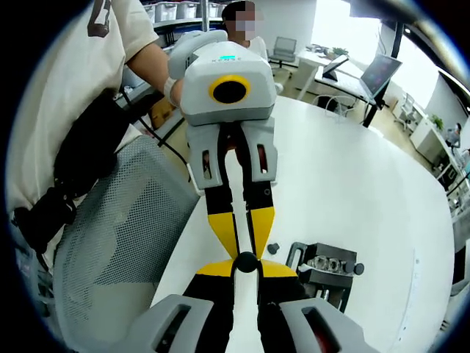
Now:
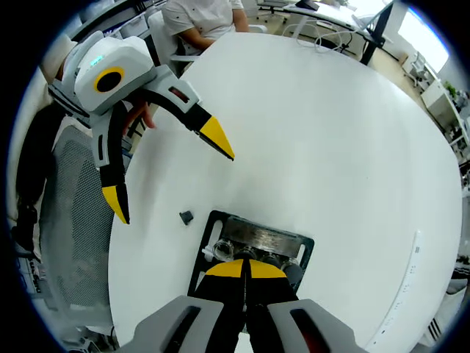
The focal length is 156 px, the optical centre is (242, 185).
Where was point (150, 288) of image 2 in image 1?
hidden
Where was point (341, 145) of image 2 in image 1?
[362, 196]
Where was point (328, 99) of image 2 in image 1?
[352, 163]
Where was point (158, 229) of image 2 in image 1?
hidden
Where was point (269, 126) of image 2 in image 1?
[322, 183]
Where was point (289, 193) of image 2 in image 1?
[339, 228]
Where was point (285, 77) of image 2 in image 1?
[324, 146]
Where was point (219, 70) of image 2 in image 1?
[276, 133]
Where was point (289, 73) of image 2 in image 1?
[326, 143]
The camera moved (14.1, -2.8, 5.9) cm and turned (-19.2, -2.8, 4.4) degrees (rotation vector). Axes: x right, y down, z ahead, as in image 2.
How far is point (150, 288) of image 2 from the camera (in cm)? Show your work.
In image 1: hidden, so can't triangulate
Estimated depth ≈ 17.5 cm
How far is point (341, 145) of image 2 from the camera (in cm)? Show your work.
In image 1: (362, 196)
Lens distortion: too large to triangulate
Estimated depth ≈ 20.0 cm
